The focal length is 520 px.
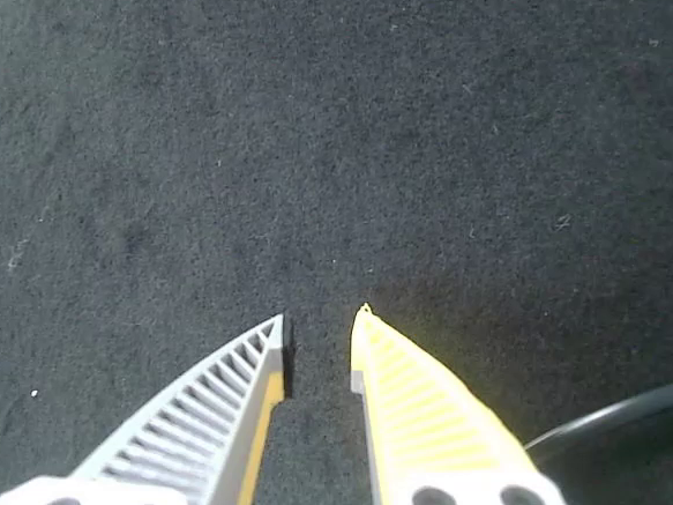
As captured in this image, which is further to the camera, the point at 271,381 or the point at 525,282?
the point at 525,282

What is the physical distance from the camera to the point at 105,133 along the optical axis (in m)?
0.204

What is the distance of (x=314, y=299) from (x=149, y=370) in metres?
0.063

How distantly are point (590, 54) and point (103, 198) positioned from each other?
0.173 meters

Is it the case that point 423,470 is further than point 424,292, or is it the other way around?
point 424,292

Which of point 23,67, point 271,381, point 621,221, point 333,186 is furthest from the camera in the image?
point 23,67

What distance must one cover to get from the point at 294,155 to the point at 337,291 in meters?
0.050

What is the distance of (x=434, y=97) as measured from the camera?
0.553ft

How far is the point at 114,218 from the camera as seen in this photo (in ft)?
0.637

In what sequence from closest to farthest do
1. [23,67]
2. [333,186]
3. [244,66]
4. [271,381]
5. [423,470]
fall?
[423,470] < [271,381] < [333,186] < [244,66] < [23,67]

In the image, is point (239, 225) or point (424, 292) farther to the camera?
point (239, 225)

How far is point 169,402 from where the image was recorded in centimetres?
9.2

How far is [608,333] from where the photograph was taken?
0.141 metres

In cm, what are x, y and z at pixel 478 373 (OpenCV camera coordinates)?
(3.9, 3.3, 14.7)

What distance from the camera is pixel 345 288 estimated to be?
16.3 centimetres

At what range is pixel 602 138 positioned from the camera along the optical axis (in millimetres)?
152

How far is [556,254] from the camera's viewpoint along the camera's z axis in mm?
148

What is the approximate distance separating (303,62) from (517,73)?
7.2cm

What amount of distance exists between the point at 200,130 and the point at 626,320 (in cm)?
14.9

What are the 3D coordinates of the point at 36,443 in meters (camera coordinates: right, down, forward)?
(-0.107, 0.068, 0.184)

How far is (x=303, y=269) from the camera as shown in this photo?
16.8cm

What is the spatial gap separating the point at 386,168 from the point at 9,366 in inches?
6.20

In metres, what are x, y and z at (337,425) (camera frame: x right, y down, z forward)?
(0.000, 0.051, 0.155)
